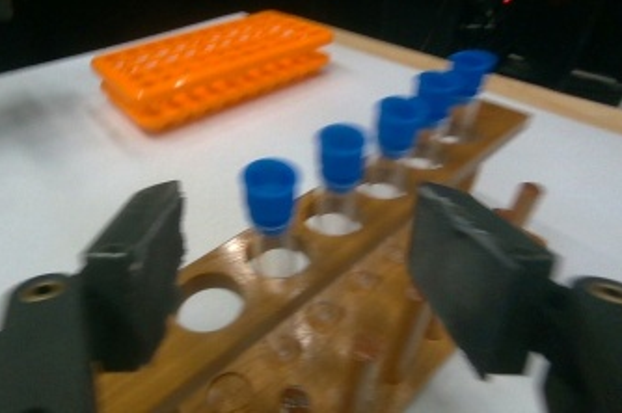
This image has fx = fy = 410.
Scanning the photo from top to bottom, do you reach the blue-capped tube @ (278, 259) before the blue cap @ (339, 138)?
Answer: No
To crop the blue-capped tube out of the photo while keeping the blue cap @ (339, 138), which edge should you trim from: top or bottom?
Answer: Bottom
